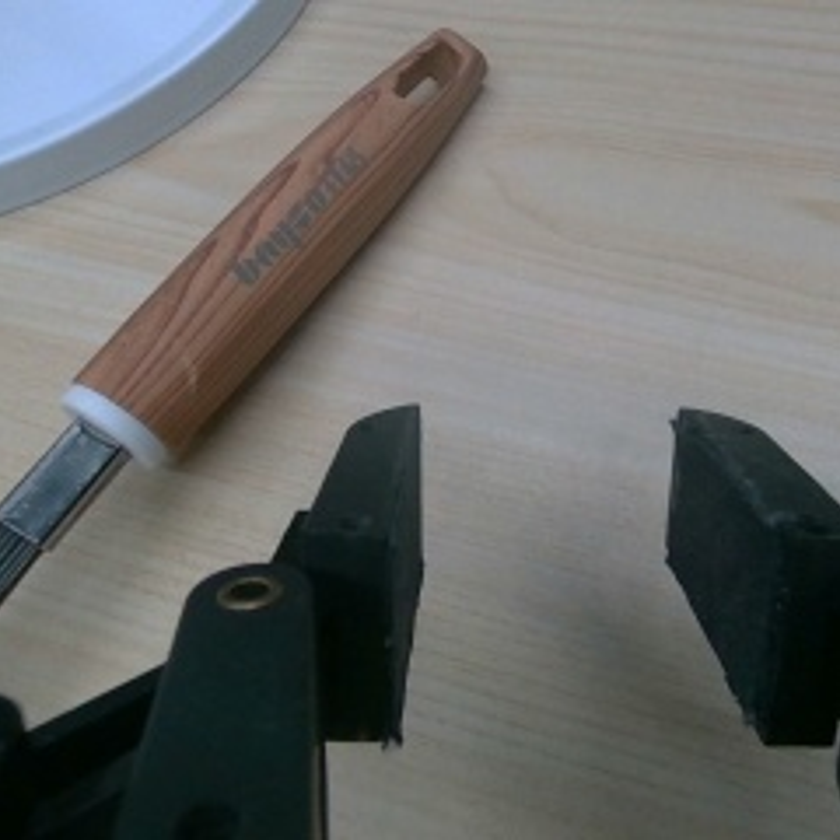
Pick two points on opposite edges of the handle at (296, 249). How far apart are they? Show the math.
Physical span ≈ 2.2 cm
Edges: (242, 202), (329, 278)
Span in the image = √((329 − 242)² + (278 − 202)²) = 116 px
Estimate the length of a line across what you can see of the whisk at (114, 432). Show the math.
Physical span ≈ 1.7 cm
Edges: (70, 392), (148, 463)
Span in the image = √((148 − 70)² + (463 − 392)²) = 105 px
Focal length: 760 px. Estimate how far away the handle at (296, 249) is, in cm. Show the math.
Distance = focal length × physical span ÷ span in the image = 760 × 2.2 ÷ 116 = 14.4 cm
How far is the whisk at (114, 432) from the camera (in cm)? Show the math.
Distance = focal length × physical span ÷ span in the image = 760 × 1.7 ÷ 105 = 12.3 cm
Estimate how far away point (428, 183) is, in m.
0.17
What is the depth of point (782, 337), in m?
0.14
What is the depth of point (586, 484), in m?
0.14
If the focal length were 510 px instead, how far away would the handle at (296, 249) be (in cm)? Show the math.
Distance = focal length × physical span ÷ span in the image = 510 × 2.2 ÷ 116 = 9.7 cm
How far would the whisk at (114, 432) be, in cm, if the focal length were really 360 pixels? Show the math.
Distance = focal length × physical span ÷ span in the image = 360 × 1.7 ÷ 105 = 5.8 cm
